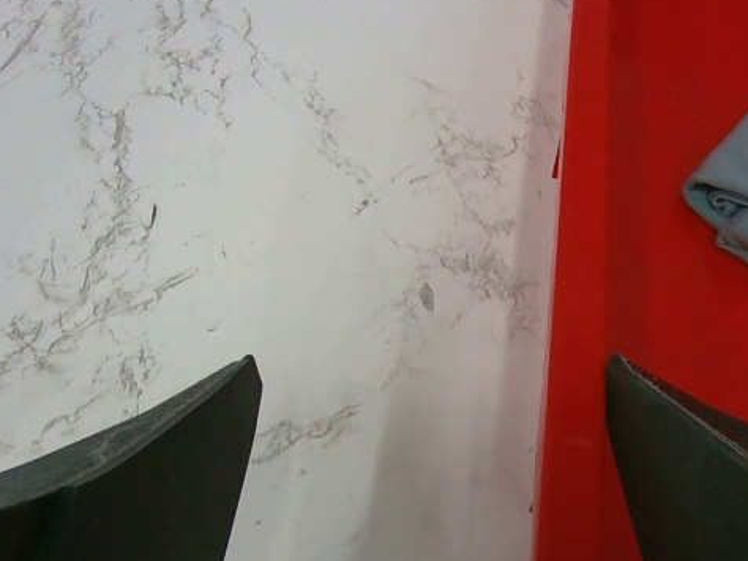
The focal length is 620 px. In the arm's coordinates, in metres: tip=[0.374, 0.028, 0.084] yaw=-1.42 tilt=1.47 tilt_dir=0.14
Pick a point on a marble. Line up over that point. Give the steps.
Marble: at (235, 134)
Spot straight below the gripper: (424, 479)
Error right in the picture ≈ -0.091 m
Error up in the picture ≈ 0.165 m
Picture right, in the arm's axes = (cos(yaw), sin(yaw)) = (cos(-1.42), sin(-1.42)) = (0.150, -0.989)
Picture up, in the arm's axes = (-sin(yaw), cos(yaw)) = (0.989, 0.150)
Move = error right × picture right + error up × picture up = -0.091 × (0.150, -0.989) + 0.165 × (0.989, 0.150) = (0.150, 0.115) m
Target = tip + move = (0.374, 0.028) + (0.150, 0.115) = (0.524, 0.143) m
Distance to move = √(0.150² + 0.115²) = 0.189 m
Lined up already (within 0.02 m)? 0.189 ≥ 0.02, so no
